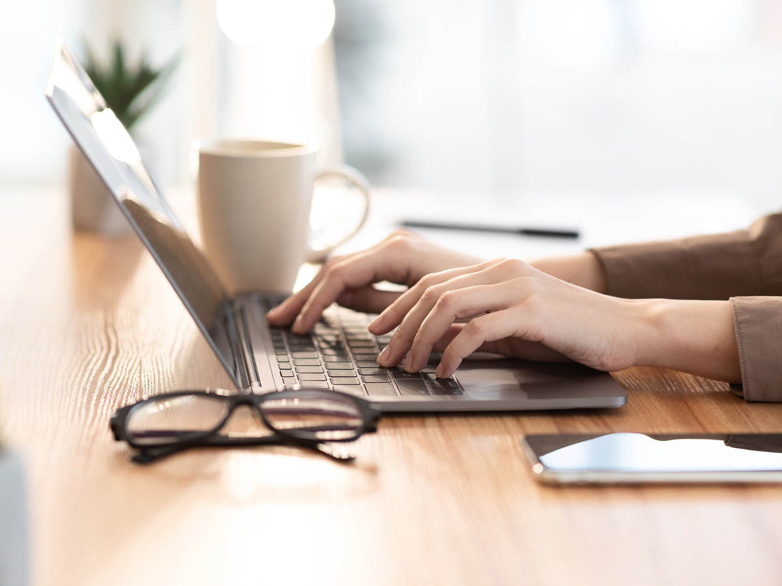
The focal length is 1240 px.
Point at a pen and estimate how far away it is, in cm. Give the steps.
Pixel: (491, 229)
Edge pixels: (402, 223), (577, 234)
Span in pixels = √((577 - 402)² + (234 - 223)²) = 175 px
Actual span ≈ 14.5 cm
Depth = focal length × actual span / span in pixels = 1240 × 14.5 / 175 = 102.7 cm
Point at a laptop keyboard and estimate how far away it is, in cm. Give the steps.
Pixel: (347, 358)
Edge pixels: (270, 334), (461, 394)
Span in pixels = √((461 - 270)² + (394 - 334)²) = 200 px
Actual span ≈ 11.1 cm
Depth = focal length × actual span / span in pixels = 1240 × 11.1 / 200 = 68.8 cm
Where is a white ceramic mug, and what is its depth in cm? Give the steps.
Pixel: (262, 210)
Edge pixels: (253, 290), (270, 143)
Span in pixels = √((270 - 253)² + (290 - 143)²) = 148 px
Actual span ≈ 10.0 cm
Depth = focal length × actual span / span in pixels = 1240 × 10.0 / 148 = 83.8 cm
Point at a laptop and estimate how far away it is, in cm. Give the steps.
Pixel: (277, 346)
Edge pixels: (46, 96), (621, 405)
Span in pixels = √((621 - 46)² + (405 - 96)²) = 653 px
Actual span ≈ 35.5 cm
Depth = focal length × actual span / span in pixels = 1240 × 35.5 / 653 = 67.4 cm
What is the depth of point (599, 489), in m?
0.565
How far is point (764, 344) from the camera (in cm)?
66.9
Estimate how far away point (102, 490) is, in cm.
55.5
